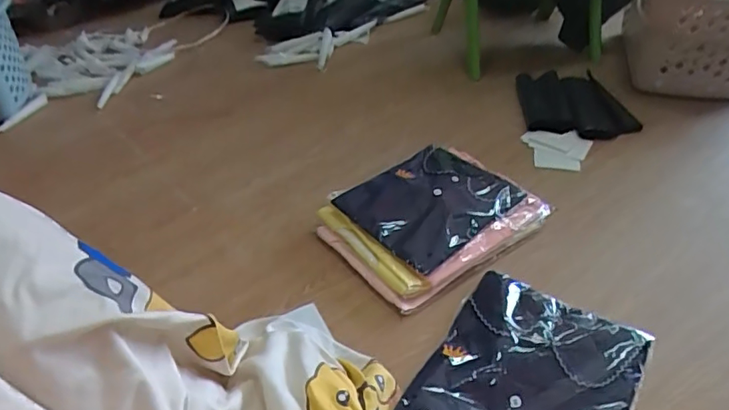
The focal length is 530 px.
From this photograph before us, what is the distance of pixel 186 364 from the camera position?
541 mm

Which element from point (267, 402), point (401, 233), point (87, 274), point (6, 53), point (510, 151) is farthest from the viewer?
point (6, 53)

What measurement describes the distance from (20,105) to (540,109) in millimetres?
1187

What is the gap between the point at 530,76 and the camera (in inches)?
48.18

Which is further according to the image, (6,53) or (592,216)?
(6,53)

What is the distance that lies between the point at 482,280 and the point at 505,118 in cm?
42.8

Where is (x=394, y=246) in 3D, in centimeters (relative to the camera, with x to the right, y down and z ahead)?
(4.3, 6.1, 77.0)

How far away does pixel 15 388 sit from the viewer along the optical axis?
38.1 centimetres

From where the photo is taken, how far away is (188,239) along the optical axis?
2.908 feet

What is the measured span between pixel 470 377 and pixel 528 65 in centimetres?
84.9

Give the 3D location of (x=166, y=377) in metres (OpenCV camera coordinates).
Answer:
(-0.182, 0.159, 0.480)

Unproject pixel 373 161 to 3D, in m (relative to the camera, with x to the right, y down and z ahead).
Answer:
(0.018, -0.084, 1.021)

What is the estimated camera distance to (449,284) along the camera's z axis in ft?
2.484

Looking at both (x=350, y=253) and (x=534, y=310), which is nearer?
(x=534, y=310)

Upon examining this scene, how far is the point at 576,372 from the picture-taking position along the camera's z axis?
2.094ft

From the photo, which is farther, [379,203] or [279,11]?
[279,11]

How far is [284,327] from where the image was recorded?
2.128 feet

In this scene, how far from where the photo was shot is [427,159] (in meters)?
0.905

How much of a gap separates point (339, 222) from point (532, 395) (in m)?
0.373

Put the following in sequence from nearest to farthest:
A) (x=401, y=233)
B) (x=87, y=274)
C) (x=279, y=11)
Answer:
1. (x=87, y=274)
2. (x=401, y=233)
3. (x=279, y=11)

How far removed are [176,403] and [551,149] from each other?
2.646 feet

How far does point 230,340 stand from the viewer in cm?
61.3

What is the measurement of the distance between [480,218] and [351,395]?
1.209 feet
